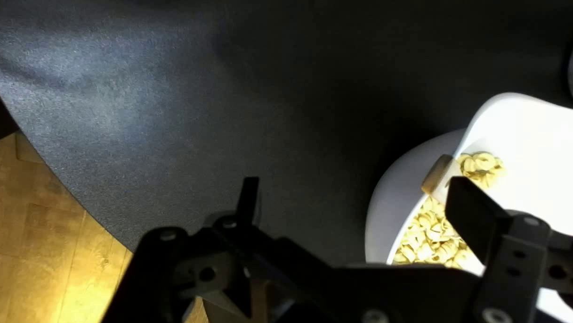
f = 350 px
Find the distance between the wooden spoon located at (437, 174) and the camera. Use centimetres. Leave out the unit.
21.2
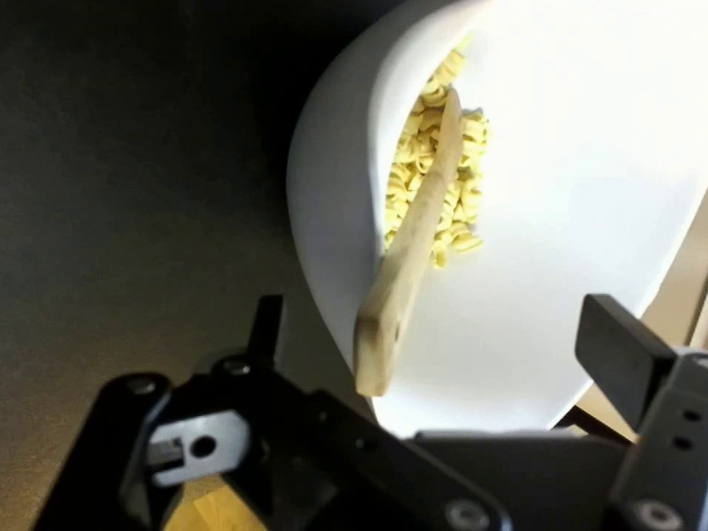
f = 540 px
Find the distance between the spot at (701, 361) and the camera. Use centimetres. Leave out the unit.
11.7
